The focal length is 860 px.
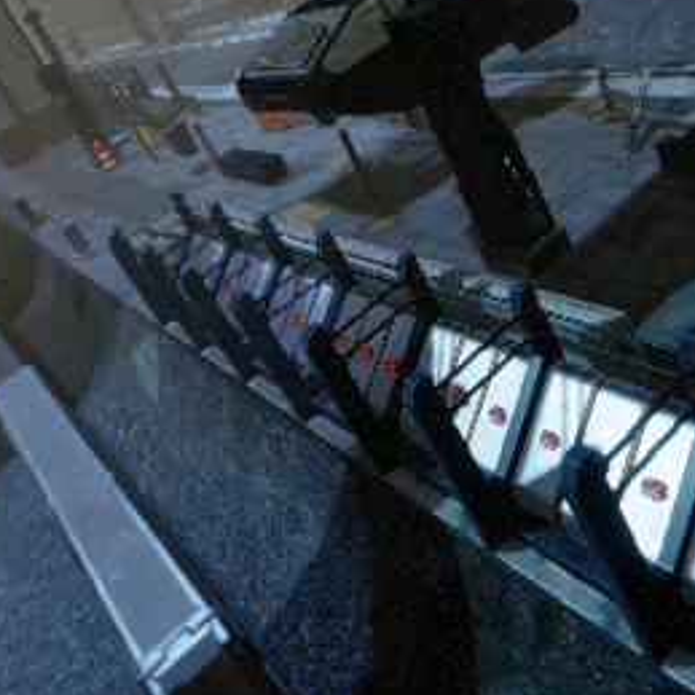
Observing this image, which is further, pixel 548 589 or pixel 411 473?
pixel 411 473

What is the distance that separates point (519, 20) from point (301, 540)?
19.6 feet

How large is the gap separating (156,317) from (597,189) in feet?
17.0

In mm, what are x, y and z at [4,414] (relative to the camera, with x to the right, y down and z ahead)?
(-4315, 752, 11437)

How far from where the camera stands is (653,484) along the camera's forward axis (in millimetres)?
4360

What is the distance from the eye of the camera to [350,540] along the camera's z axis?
6.83m

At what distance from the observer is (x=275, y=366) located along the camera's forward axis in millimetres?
6940

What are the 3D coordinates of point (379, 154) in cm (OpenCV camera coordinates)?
(48, -274, 1170)

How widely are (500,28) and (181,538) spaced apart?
6.31 m

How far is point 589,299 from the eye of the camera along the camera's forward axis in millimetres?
6760

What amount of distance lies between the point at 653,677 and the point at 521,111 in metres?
7.75

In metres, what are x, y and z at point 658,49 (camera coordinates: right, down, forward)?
(3.91, -3.74, 10.09)

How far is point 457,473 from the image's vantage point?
4.93 metres

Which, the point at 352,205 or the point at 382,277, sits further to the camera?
the point at 352,205

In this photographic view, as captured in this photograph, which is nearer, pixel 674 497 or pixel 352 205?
pixel 674 497

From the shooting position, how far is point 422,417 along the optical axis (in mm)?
4707

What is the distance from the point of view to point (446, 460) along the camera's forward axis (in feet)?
16.0

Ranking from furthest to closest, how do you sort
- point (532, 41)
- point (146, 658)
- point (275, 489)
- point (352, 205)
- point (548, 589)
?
point (352, 205), point (532, 41), point (275, 489), point (146, 658), point (548, 589)

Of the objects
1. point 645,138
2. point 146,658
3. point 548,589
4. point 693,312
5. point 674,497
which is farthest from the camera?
point 645,138

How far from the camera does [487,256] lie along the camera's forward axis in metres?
7.64

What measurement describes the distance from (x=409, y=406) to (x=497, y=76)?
873cm

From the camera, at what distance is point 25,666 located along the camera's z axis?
847 centimetres

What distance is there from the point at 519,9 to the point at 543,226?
335 cm
